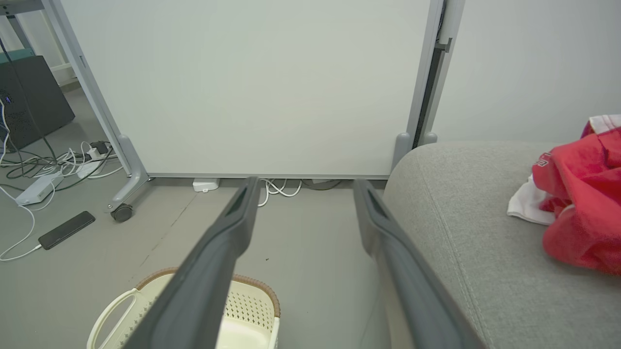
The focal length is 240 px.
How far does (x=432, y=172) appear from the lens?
0.385 metres

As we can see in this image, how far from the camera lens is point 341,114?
705 millimetres

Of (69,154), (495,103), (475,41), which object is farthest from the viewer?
(69,154)

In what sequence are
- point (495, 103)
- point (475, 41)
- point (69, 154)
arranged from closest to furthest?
point (475, 41)
point (495, 103)
point (69, 154)

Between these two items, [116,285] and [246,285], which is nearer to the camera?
[246,285]

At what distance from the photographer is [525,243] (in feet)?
0.790

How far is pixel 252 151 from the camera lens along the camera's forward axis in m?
0.809

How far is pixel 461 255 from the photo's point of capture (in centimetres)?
25.7

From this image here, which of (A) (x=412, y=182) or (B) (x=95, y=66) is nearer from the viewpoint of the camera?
(A) (x=412, y=182)

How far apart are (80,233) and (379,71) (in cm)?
107.7

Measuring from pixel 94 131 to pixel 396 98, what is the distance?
6.074ft

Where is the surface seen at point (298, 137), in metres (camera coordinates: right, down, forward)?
(-0.034, -0.112, 0.763)

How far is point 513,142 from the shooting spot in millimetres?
440

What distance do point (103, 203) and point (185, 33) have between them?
728 mm

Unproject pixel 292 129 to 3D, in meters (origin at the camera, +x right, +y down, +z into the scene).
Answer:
(-0.052, -0.134, 0.748)

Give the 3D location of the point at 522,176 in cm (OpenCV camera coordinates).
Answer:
(30.5, 0.7, 32.7)

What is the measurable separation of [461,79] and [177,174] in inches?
38.60

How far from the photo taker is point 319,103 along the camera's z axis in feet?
2.273

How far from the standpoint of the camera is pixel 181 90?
2.310 ft

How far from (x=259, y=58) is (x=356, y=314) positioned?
26.74 inches

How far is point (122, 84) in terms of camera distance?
70.7 centimetres

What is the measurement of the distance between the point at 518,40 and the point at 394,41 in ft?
0.989

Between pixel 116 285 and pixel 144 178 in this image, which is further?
pixel 144 178
